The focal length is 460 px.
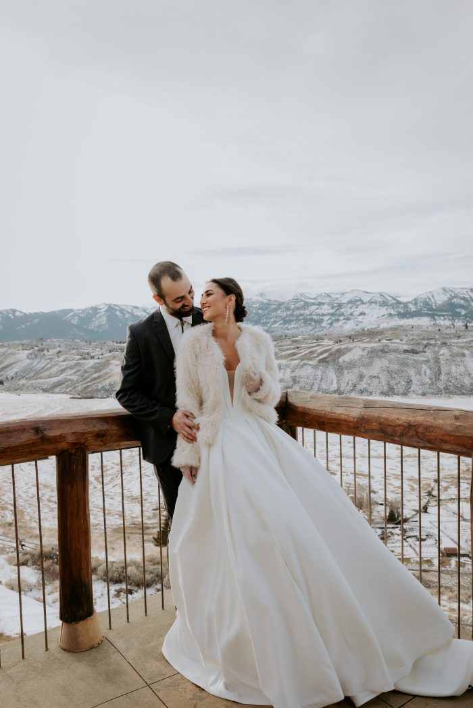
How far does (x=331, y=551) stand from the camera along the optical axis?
5.41 feet

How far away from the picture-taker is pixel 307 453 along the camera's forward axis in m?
1.89

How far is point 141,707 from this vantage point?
1.62m

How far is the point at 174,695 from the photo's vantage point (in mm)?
1669

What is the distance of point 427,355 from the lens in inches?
1256

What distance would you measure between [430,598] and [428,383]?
28.5 meters

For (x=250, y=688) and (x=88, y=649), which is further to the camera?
(x=88, y=649)

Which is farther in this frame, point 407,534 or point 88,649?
point 407,534

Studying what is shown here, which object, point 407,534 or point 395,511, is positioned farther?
point 395,511

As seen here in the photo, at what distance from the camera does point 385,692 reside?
5.24 feet

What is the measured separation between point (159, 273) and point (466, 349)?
3380cm

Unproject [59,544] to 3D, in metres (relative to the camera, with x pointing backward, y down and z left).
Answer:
(-2.05, 0.86, 0.80)

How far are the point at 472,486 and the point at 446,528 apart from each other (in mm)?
7121

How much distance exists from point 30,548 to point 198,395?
24.5 ft

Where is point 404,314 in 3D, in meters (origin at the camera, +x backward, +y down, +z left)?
(-74.69, -6.43, -27.56)

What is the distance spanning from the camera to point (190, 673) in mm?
1736

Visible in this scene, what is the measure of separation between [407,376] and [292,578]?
29.5 meters

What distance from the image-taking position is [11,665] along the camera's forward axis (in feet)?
6.22

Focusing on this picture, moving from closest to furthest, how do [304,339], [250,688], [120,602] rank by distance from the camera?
[250,688] → [120,602] → [304,339]

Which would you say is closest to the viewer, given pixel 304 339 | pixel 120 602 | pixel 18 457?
pixel 18 457

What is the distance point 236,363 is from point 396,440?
78cm

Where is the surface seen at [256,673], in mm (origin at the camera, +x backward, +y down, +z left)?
(-1562, 1100, -68)

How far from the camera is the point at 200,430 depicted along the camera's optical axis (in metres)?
1.81
